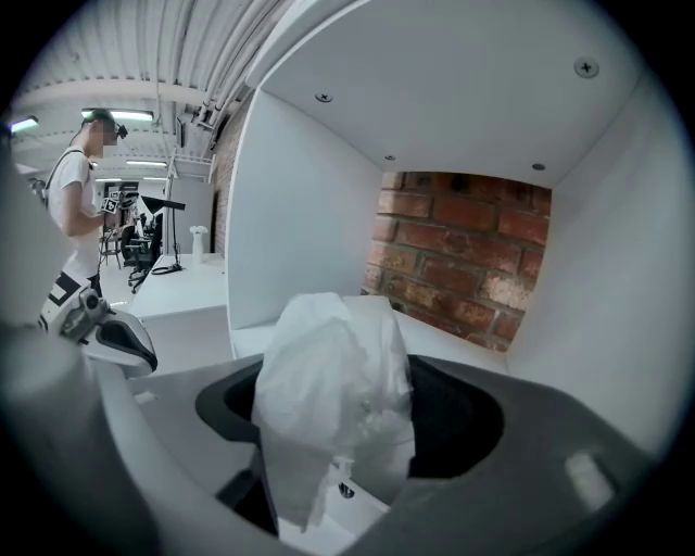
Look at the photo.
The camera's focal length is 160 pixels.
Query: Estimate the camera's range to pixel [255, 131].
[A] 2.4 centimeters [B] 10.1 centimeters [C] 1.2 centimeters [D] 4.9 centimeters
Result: B
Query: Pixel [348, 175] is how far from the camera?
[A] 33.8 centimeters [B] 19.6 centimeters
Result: B
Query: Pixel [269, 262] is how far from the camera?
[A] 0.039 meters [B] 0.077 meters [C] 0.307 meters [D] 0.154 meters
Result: D
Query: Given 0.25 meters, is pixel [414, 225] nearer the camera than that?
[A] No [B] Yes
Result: A
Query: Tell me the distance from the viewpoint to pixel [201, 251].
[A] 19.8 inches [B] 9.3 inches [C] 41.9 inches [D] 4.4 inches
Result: C
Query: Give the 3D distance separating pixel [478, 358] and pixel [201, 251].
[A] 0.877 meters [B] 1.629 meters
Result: B
